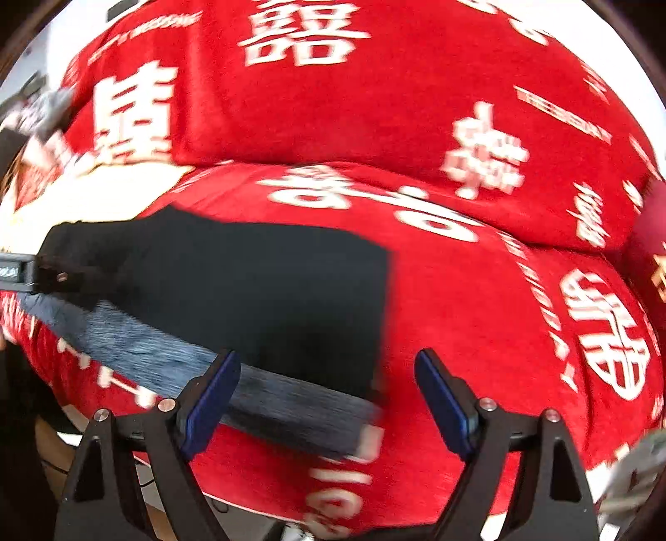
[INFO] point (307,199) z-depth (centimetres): 36.6
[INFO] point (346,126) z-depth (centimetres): 39.9
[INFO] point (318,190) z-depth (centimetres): 39.3
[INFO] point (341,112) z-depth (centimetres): 38.4
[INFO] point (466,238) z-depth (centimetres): 33.8
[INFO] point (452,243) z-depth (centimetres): 32.3
